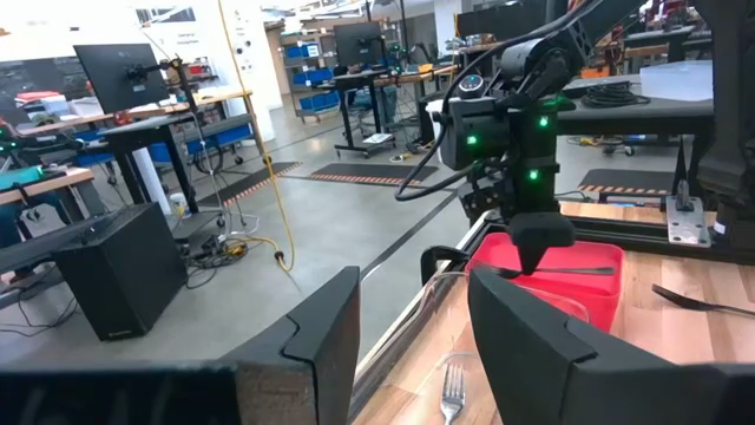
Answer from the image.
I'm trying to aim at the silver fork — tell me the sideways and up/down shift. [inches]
2.6 right, then 10.5 down
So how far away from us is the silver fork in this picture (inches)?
16.0
